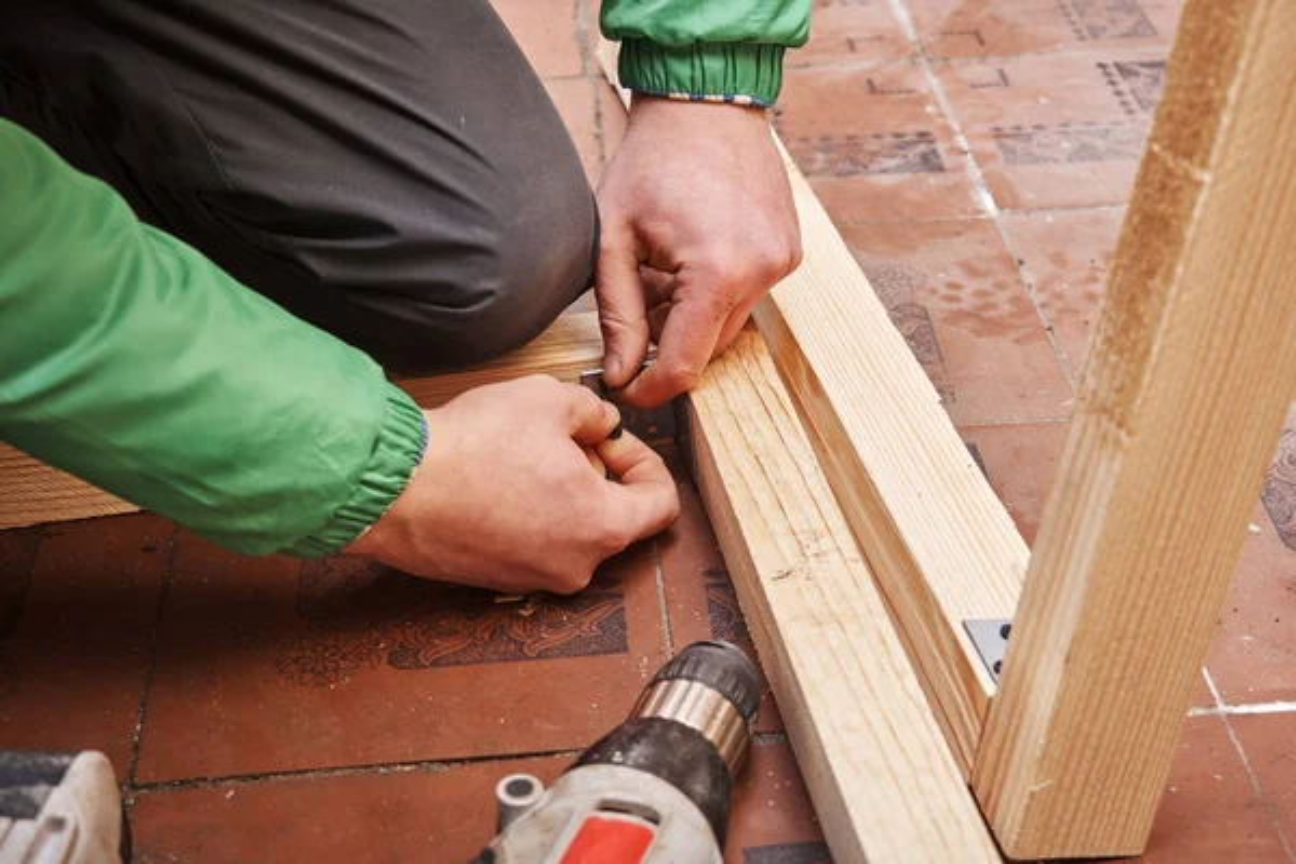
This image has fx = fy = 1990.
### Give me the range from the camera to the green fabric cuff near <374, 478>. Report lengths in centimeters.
95.4

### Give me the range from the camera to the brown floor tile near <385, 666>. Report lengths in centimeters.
105.4

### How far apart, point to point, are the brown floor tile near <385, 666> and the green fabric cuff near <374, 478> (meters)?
0.143

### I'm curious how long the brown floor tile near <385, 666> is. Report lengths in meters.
0.267

